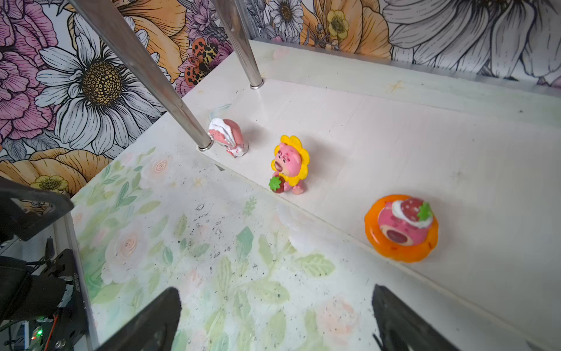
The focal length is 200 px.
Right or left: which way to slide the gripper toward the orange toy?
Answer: right
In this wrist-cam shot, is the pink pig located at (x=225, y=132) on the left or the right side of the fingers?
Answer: left
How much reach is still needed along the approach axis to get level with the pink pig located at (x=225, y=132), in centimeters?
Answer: 21.5 centimetres
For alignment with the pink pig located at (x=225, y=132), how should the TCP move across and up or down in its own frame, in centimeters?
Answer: 6.6 centimetres left; 2.6 centimetres up
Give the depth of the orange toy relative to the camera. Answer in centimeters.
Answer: 15.3 centimetres
